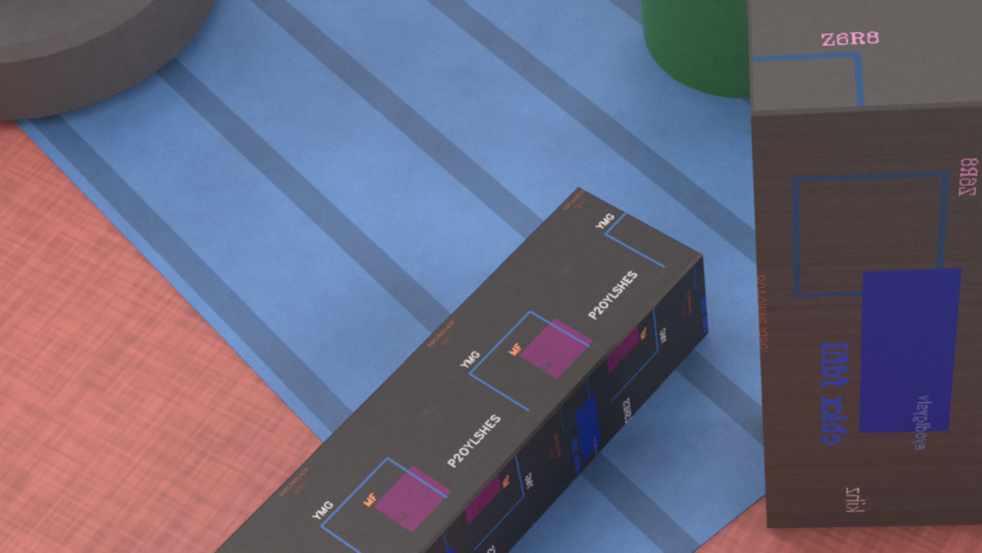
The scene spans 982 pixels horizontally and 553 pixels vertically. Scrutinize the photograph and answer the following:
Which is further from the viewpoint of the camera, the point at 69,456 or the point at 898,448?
the point at 69,456

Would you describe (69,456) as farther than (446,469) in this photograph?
Yes

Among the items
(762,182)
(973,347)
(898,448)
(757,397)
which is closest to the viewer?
(762,182)

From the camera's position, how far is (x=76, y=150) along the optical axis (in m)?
0.701

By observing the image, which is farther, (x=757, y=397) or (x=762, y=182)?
(x=757, y=397)

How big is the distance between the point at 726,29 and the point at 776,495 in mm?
165

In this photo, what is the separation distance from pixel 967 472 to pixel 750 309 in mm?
99

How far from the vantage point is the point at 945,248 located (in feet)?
1.567

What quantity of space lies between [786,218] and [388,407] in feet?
0.476

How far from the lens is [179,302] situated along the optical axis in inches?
25.78

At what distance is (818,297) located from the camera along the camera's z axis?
494mm

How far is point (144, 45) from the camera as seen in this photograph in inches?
27.72

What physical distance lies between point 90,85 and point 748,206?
0.225 m

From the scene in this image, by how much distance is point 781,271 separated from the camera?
48.8 centimetres

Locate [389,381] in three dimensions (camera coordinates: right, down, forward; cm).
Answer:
(-2.8, 2.9, 57.6)

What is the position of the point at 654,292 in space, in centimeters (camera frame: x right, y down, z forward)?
(4.6, 0.4, 58.4)

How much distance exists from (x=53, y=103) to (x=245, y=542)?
0.217 m

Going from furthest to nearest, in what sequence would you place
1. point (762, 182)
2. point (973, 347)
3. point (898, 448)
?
point (898, 448) > point (973, 347) > point (762, 182)

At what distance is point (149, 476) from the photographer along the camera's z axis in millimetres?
614

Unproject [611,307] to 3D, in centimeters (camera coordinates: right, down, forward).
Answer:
(3.4, 0.9, 58.3)

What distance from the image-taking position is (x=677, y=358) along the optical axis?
611 mm

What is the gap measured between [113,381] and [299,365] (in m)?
0.058

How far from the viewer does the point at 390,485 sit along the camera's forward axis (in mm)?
555
